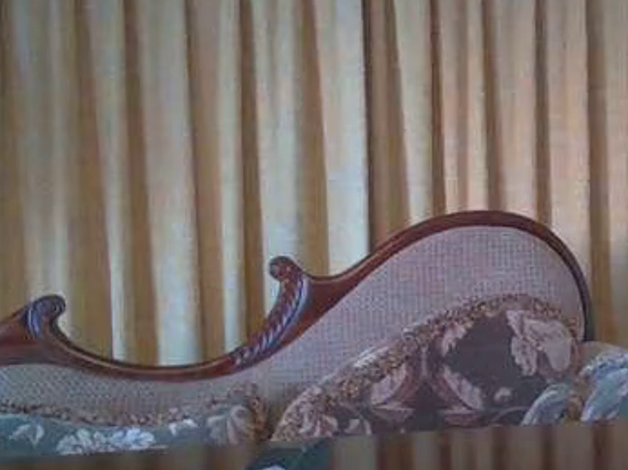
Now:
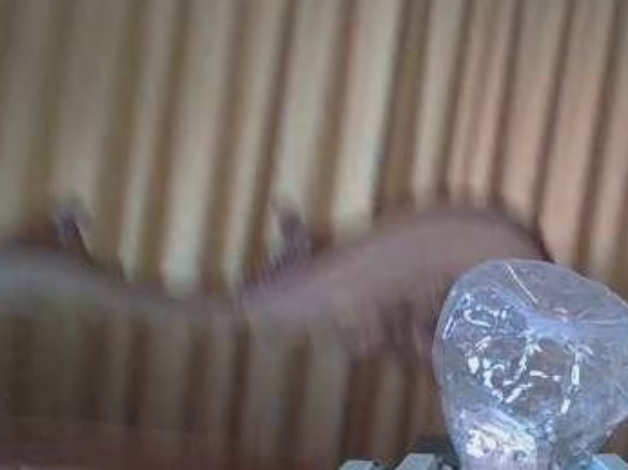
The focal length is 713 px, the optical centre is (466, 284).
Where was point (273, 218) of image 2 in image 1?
[264, 270]
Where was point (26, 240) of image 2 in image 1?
[2, 339]
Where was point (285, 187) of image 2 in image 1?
[273, 235]
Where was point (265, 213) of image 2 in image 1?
[256, 267]
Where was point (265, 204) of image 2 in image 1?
[254, 257]
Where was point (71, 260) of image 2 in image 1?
[53, 350]
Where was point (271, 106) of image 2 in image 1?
[242, 149]
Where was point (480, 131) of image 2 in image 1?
[468, 136]
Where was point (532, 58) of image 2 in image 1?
[509, 50]
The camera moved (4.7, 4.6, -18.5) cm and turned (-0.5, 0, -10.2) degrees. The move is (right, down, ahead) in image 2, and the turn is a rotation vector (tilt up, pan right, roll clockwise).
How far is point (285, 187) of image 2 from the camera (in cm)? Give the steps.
Same point in image 1: (273, 235)
Lens distortion: small
With the camera's turn undone = (273, 235) rotated by (0.5, 0, 10.2) degrees = (285, 195)
Parallax in y = 195 - 187 = 8 px, too small to triangulate
Depth by eye ≈ 248.8 cm
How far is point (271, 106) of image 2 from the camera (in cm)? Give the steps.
Same point in image 1: (242, 149)
Lens distortion: small
With the camera's turn undone = (242, 149) rotated by (0.5, 0, 10.2) degrees = (270, 105)
Parallax in x = 270 - 271 = -1 px, too small to triangulate
Depth by eye ≈ 245.6 cm
